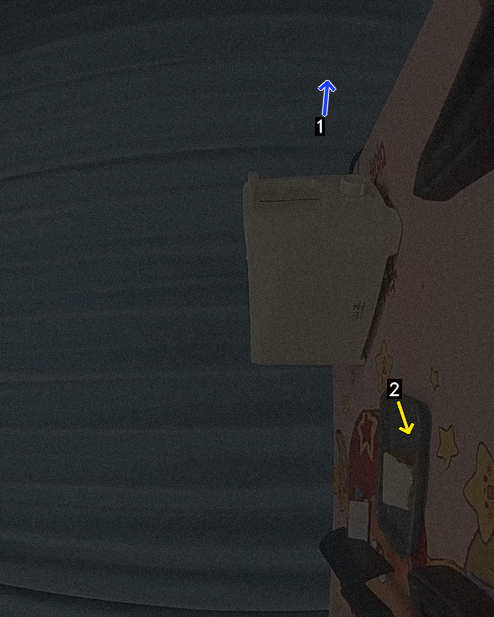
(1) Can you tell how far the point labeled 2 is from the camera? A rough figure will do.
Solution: about 0.4 meters
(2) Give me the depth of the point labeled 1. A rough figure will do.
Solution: about 1.4 meters
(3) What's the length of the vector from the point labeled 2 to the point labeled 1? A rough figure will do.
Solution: about 1.5 meters
